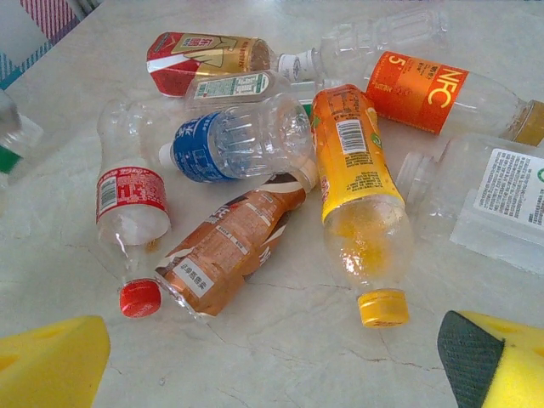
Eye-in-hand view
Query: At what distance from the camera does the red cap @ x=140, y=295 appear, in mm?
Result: Roughly 251 millimetres.
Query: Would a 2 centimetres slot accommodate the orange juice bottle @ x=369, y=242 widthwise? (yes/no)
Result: no
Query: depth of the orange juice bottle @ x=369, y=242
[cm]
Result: Maybe 22.7 centimetres.
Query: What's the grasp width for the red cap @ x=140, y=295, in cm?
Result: Probably around 2.9 centimetres.
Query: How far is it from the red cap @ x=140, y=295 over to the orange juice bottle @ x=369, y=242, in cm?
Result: Straight line: 17.2 centimetres.
